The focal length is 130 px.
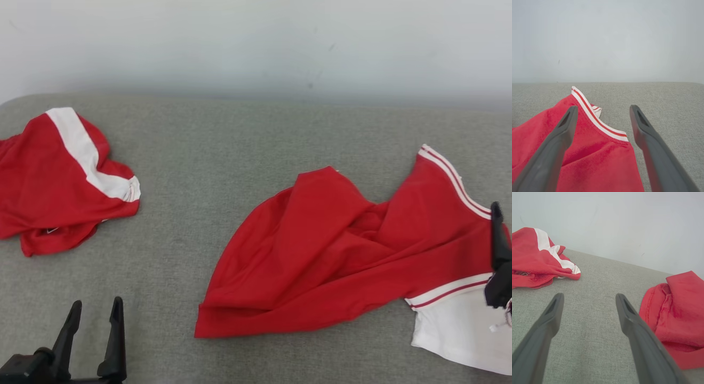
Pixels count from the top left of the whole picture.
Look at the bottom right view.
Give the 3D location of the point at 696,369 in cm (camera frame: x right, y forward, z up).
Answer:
(13.1, 20.3, -12.2)

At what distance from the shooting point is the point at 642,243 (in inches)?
24.83

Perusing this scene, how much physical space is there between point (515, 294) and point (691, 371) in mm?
301

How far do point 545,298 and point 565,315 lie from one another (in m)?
0.050

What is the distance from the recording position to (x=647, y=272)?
0.438 metres

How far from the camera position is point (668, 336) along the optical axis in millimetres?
195

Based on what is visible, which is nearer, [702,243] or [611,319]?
[611,319]

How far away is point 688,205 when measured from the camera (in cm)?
56.9

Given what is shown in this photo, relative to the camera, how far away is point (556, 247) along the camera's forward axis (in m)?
0.289

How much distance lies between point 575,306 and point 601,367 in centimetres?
10.3

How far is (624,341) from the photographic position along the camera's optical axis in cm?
19.6

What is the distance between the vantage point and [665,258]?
68.2 cm

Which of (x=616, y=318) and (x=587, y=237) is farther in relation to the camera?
(x=587, y=237)

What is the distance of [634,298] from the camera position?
28.2 cm

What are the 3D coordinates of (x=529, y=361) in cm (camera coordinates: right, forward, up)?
(-3.5, 5.1, -3.3)

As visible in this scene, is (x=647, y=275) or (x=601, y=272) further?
(x=647, y=275)

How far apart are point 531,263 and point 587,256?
20.9 cm
